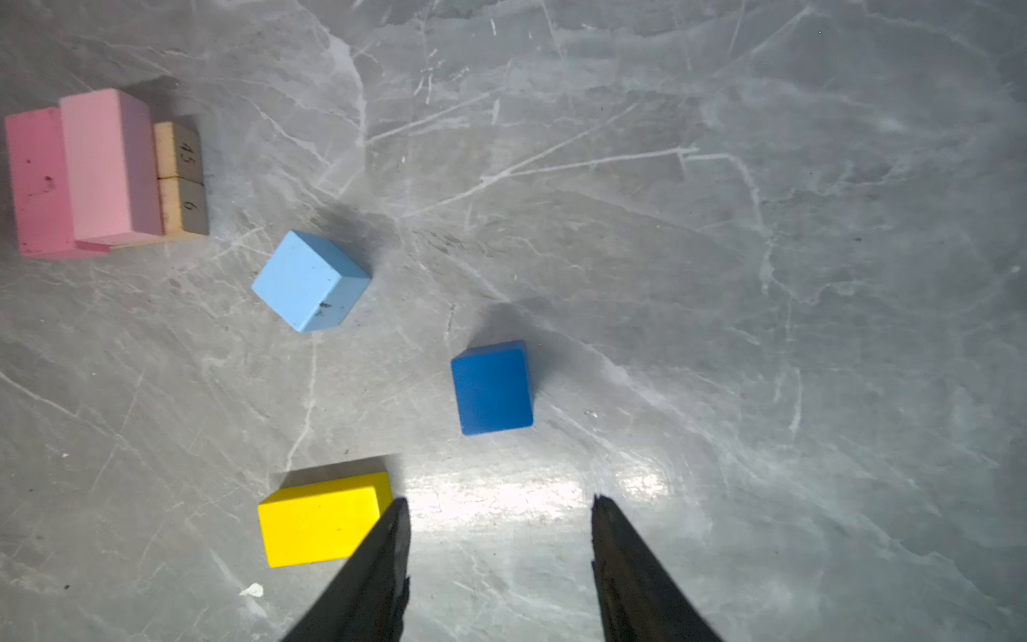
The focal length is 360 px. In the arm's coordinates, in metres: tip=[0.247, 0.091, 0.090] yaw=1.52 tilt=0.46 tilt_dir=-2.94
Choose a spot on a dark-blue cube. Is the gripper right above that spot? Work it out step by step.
Dark-blue cube: at (492, 387)
Where the gripper would land: (518, 420)
Error right in the picture ≈ -0.008 m
Error up in the picture ≈ 0.021 m
Picture right, in the arm's axes = (cos(yaw), sin(yaw)) = (cos(1.52), sin(1.52)) = (0.051, 0.999)
Picture up, in the arm's axes = (-sin(yaw), cos(yaw)) = (-0.999, 0.051)
Move = error right × picture right + error up × picture up = -0.008 × (0.051, 0.999) + 0.021 × (-0.999, 0.051) = (-0.021, -0.007) m
New position = tip + move = (0.247, 0.091) + (-0.021, -0.007) = (0.226, 0.084) m
Distance to move = √((-0.021)² + (-0.007)²) = 0.022 m
Lined up (within 0.02 m)? 0.022 ≥ 0.02, so no
